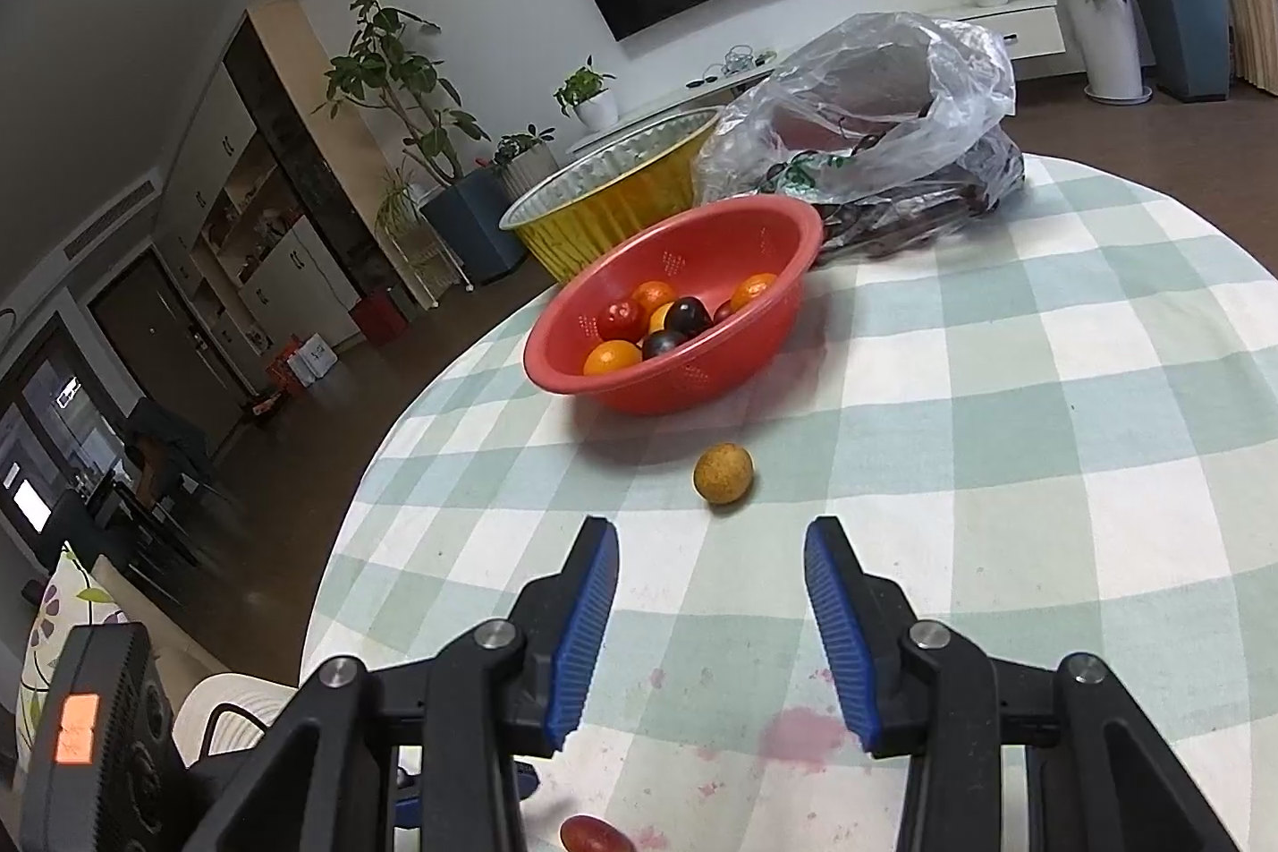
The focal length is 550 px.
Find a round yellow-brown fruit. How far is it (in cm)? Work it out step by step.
Position in the image: (723, 474)
Endpoints: (695, 490), (753, 460)
Span in pixels = √((753 − 695)² + (490 − 460)²) = 65 px
Real span ≈ 2.9 cm
Depth = focal length × real span ÷ span in pixels = 550 × 2.9 ÷ 65 = 24.5 cm
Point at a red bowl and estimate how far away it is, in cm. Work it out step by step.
Position in the image: (690, 389)
Endpoints: (538, 387), (822, 241)
Span in pixels = √((822 − 538)² + (387 − 241)²) = 319 px
Real span ≈ 16.8 cm
Depth = focal length × real span ÷ span in pixels = 550 × 16.8 ÷ 319 = 29.0 cm
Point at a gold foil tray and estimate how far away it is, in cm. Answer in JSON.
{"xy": [619, 201], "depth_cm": 41.6}
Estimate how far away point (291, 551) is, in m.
1.61
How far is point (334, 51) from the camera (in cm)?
216.9
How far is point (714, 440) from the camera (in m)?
0.28
